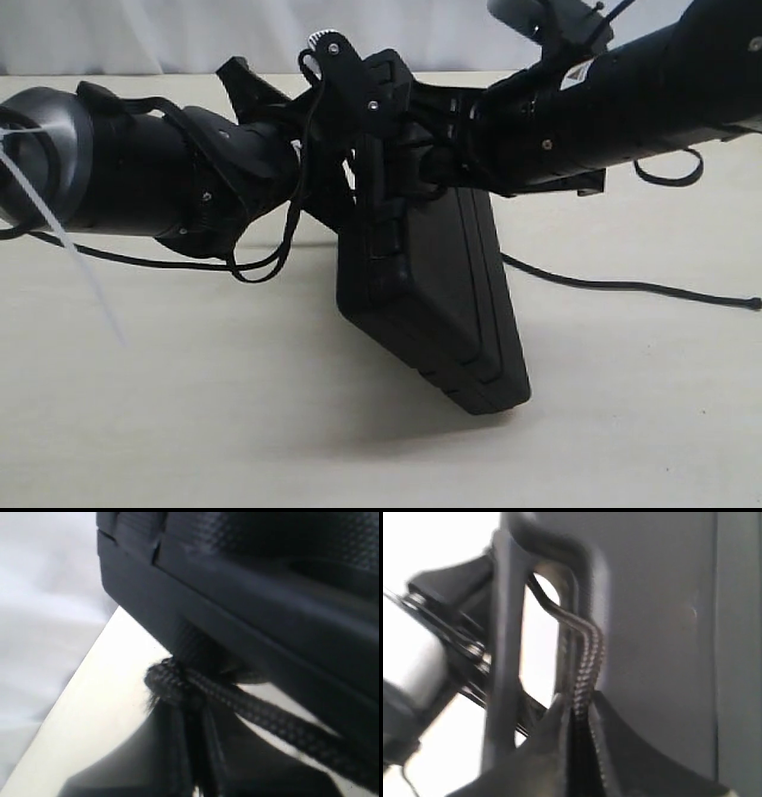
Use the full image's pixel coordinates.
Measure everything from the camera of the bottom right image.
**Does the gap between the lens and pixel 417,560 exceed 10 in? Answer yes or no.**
yes

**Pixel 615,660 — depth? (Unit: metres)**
0.153 m

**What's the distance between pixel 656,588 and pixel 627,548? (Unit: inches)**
1.0 in

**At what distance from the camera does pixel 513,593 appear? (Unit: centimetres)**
14.8 cm

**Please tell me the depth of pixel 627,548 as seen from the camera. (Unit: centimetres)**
16.0 cm

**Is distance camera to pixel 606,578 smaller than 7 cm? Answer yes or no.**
no

